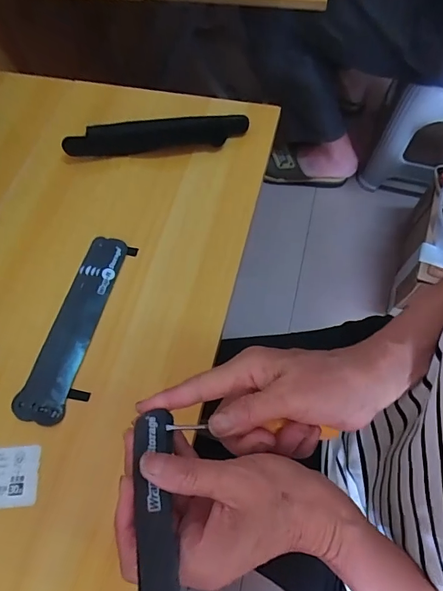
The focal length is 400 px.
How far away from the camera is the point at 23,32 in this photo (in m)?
0.78

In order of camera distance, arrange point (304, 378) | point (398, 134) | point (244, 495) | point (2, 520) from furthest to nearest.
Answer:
1. point (398, 134)
2. point (2, 520)
3. point (304, 378)
4. point (244, 495)

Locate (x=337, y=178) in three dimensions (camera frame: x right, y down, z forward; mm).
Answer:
(303, -306, 1047)

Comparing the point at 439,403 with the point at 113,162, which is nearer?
the point at 439,403

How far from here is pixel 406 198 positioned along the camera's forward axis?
1.05 metres

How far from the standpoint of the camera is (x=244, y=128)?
1.665 feet

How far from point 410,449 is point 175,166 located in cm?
39.9

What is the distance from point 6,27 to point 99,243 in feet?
2.03

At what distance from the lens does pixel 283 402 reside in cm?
23.3

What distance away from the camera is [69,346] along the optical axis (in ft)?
1.30

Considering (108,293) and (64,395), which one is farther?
(108,293)

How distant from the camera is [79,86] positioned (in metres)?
0.57

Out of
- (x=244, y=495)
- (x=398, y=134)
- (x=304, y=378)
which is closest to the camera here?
(x=244, y=495)

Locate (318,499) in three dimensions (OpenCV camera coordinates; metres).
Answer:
(0.053, 0.110, 0.216)

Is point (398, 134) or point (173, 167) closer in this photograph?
point (173, 167)

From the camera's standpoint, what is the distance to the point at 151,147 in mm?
493

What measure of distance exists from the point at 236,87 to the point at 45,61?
1.775 ft

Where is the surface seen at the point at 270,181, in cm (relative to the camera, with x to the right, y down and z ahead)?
(12.9, -30.4, 106.4)

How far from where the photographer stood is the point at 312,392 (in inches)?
9.11

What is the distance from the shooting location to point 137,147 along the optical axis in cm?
49.2

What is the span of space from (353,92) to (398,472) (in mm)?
1115

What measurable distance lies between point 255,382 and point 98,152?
1.235 ft
